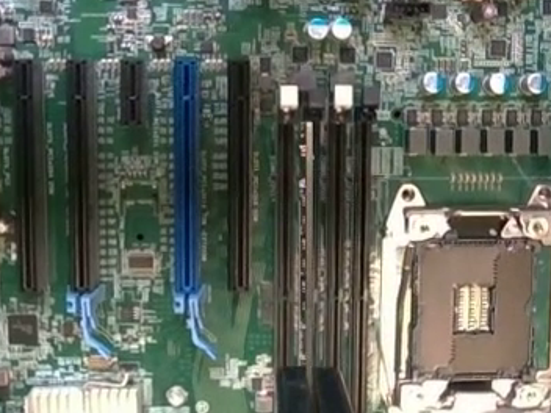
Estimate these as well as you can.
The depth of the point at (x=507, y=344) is 0.26 meters.
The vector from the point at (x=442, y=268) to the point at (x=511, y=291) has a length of 0.03 meters.
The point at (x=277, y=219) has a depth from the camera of 0.25 meters.
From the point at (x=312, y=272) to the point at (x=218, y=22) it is 0.11 meters.
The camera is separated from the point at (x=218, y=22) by 0.24 meters.
